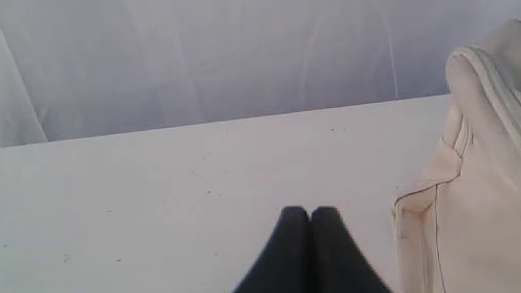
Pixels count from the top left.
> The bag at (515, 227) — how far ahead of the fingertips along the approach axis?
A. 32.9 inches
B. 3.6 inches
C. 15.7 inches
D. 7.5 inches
D
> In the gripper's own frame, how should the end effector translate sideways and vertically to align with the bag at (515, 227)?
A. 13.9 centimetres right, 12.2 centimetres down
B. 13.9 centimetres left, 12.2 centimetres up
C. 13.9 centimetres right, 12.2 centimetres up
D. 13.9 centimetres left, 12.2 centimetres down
A
